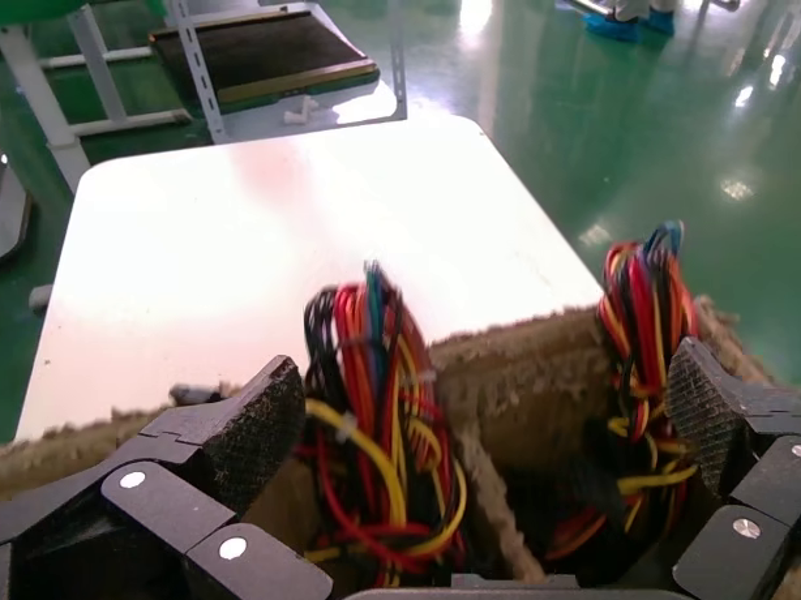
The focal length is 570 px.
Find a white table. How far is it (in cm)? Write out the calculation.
Pixel: (277, 235)
Opposite edges: (51, 302), (530, 193)
Span in pixels = sqrt((530 - 51)^2 + (302 - 193)^2) = 491 px
Physical span ≈ 59.6 cm
Depth = focal length * physical span / span in pixels = 570 * 59.6 / 491 = 69.2 cm
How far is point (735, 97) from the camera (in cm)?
255.2
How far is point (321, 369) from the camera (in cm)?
16.0
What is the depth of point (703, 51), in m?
2.94
